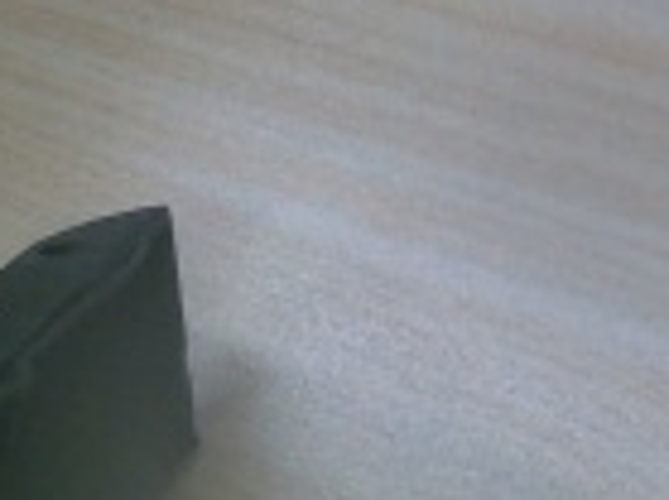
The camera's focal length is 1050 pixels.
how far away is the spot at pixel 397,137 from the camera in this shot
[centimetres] 13.0
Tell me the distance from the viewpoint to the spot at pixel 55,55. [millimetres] 146
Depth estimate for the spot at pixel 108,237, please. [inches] 3.6
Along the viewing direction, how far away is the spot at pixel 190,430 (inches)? 4.6
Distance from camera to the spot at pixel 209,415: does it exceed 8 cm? yes
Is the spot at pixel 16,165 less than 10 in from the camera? yes
